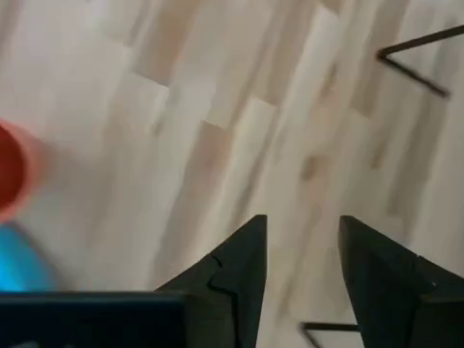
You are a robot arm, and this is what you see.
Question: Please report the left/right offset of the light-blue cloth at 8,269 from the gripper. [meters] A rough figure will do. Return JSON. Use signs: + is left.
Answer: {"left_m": 0.24}

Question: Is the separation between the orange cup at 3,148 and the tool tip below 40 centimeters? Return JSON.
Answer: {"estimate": true}

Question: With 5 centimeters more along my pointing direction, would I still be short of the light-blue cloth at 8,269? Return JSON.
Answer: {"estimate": true}

